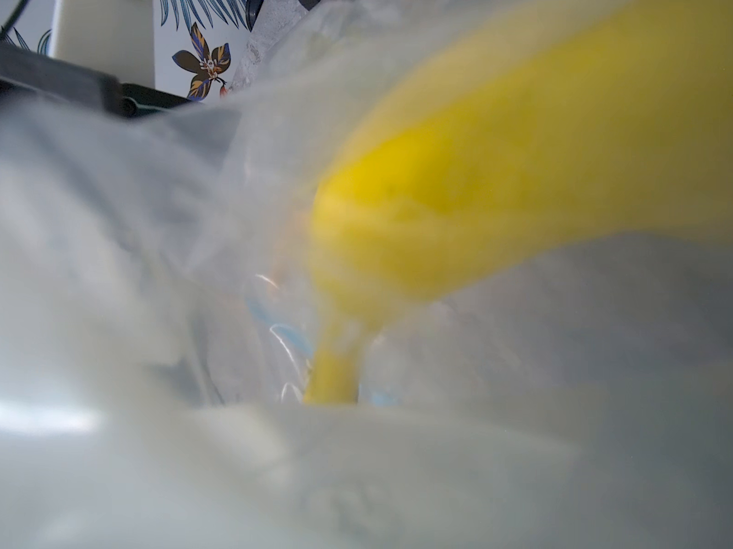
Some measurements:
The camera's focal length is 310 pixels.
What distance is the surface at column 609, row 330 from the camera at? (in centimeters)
18.3 centimeters
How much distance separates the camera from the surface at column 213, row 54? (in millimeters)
613 millimeters
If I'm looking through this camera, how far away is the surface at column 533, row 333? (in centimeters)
20.2 centimeters
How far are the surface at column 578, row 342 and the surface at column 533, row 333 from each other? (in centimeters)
2.2 centimeters
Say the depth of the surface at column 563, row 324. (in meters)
0.195 meters
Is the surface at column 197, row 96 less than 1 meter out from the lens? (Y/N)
Y
